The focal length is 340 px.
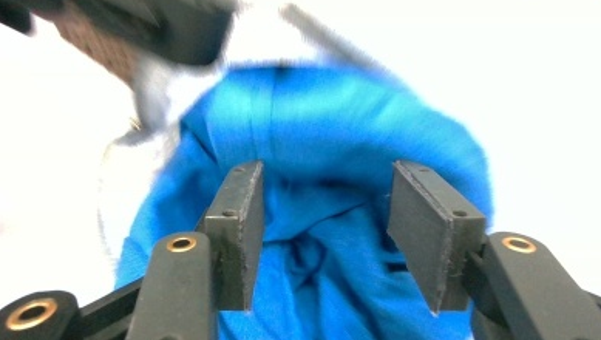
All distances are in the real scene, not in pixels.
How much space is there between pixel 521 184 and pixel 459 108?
65mm

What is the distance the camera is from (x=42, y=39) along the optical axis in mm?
339

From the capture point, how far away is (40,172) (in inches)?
8.07

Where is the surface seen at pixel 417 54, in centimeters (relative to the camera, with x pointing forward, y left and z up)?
(26.3, -9.2, 9.1)

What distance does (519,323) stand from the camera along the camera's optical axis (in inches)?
1.97

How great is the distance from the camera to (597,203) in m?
0.162

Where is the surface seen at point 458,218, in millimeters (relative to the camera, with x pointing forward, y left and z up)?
(68, -32, -10)

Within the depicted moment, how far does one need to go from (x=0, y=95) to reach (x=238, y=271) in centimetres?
31.5

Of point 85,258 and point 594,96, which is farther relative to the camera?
point 594,96

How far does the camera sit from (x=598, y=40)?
25.6 cm

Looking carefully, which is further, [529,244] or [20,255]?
[20,255]

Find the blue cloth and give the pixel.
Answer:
(336, 135)

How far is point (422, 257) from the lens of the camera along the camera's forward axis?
3.20 inches

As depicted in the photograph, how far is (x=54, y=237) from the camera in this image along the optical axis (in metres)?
0.172

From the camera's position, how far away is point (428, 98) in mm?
225

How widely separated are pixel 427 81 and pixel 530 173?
9.6cm

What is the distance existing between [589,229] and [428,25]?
0.210 m

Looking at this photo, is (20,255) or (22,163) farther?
(22,163)
